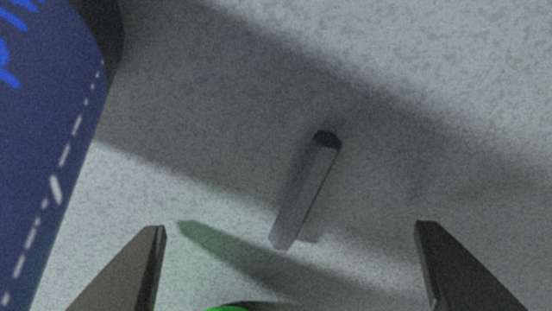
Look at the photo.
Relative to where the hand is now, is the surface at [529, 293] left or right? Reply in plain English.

To line up with the surface at [529, 293], the gripper must shift right.

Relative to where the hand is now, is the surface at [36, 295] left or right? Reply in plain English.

To line up with the surface at [36, 295], the gripper must shift left.

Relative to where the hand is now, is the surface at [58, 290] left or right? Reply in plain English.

To line up with the surface at [58, 290], the gripper must shift left.

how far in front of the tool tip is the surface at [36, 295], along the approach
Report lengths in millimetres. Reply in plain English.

Counting only the direction the gripper points, the surface at [36, 295] is ahead of the jaw tips by 5 mm.

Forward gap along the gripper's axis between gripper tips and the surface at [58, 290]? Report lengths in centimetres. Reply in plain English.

Projected onto the approach axis, the distance from the fingertips to the surface at [58, 290] comes to 0.5 cm.

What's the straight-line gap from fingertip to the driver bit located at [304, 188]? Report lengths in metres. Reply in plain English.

The driver bit located at [304, 188] is located 0.017 m from the end effector's fingertips.

